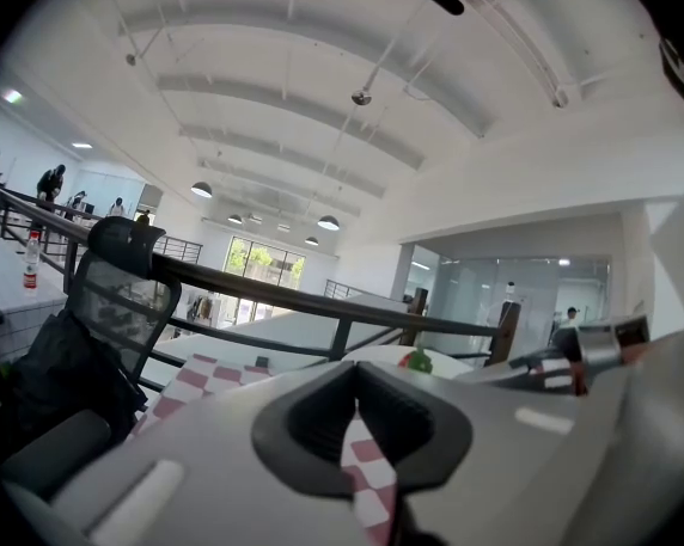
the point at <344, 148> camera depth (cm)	306
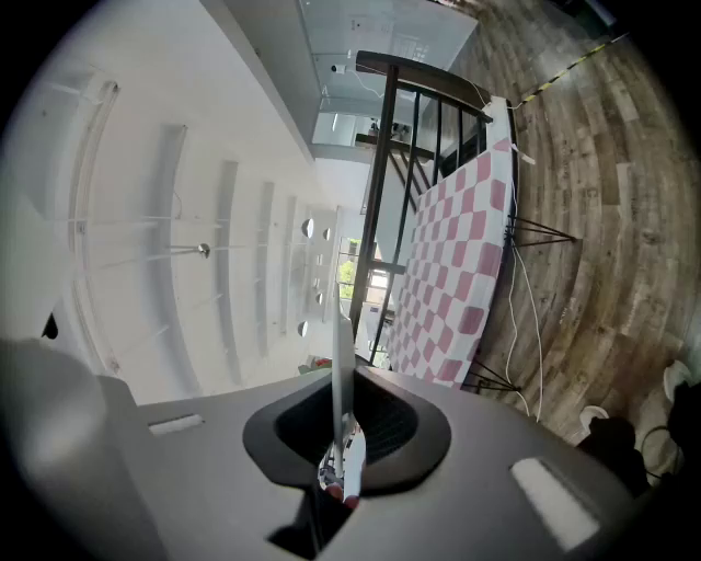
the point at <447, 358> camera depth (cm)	44
